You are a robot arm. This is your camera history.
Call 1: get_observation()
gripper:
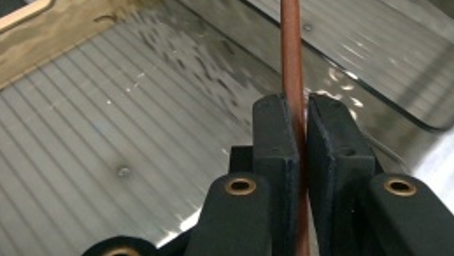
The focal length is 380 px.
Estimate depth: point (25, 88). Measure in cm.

I'd say 27.9 centimeters.

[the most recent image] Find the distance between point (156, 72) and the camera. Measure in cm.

Looks like 28.1 centimeters.

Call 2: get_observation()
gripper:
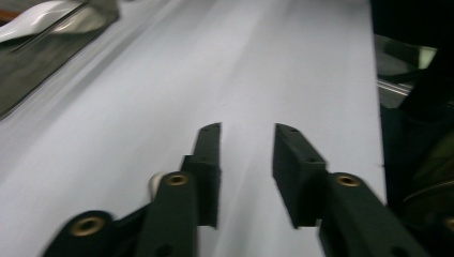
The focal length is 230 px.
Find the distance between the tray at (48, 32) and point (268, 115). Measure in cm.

Close to 17.1 centimeters.

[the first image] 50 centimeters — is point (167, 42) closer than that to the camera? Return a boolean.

True

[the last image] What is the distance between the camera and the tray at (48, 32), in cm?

Approximately 16.3 centimeters.

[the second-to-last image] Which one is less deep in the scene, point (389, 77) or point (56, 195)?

Point (56, 195), it seems.

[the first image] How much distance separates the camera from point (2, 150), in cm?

It's about 25.4 centimeters away.

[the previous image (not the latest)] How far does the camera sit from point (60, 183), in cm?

Somewhere near 24.0 centimeters.

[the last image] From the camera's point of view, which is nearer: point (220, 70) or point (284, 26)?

Point (220, 70) sits closer.

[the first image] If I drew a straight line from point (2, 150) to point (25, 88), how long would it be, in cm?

About 4.8 centimeters, straight-line.

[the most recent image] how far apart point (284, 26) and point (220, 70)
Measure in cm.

Estimated: 10.8 centimeters.

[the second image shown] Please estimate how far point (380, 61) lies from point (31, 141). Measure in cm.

141.8 centimeters or so.

